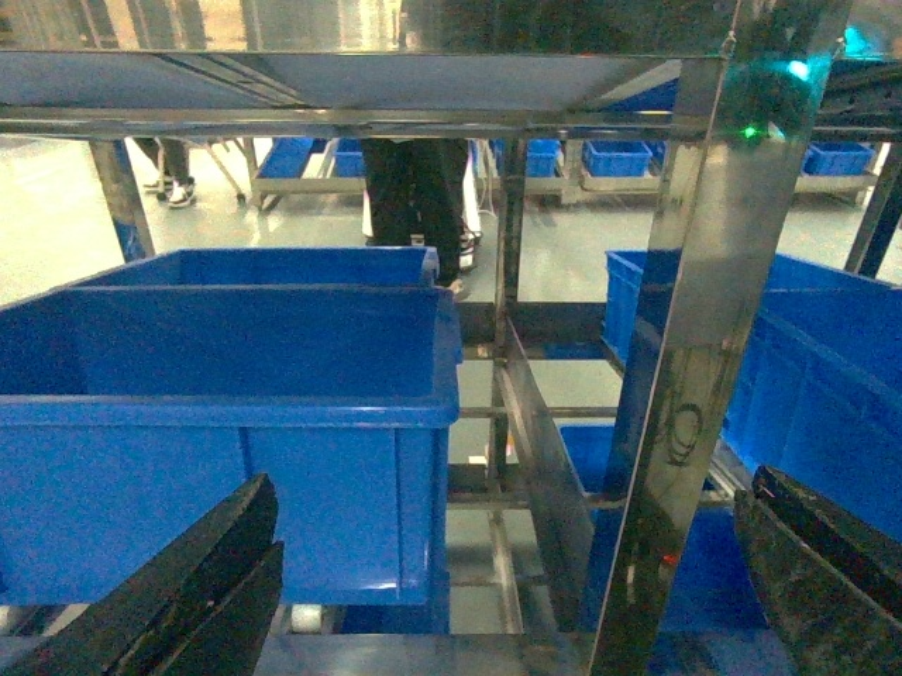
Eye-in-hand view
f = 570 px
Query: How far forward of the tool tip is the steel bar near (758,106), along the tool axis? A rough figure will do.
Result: 13 cm
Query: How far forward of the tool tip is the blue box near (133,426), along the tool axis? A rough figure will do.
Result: 20 cm
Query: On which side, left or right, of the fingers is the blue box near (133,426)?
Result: left
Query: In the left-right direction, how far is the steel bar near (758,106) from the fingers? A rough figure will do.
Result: right 9 cm
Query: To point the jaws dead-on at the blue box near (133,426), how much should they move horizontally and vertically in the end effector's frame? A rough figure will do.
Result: left 21 cm, then down 15 cm
